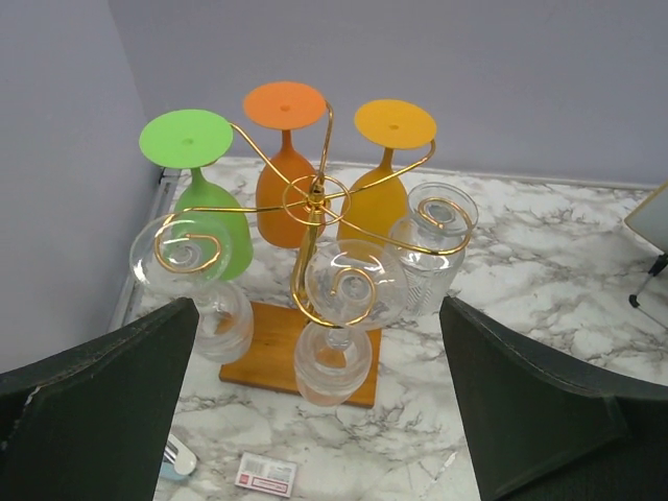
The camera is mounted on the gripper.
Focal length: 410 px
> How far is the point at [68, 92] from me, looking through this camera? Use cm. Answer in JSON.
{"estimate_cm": 50.3}
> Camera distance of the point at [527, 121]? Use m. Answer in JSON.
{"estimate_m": 0.779}
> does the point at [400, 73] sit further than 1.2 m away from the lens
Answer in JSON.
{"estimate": false}
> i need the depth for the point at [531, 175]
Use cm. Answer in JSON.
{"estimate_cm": 88.8}
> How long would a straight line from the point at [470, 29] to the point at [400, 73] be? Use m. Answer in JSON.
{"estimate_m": 0.125}
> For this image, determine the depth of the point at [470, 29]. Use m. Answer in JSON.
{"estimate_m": 0.631}
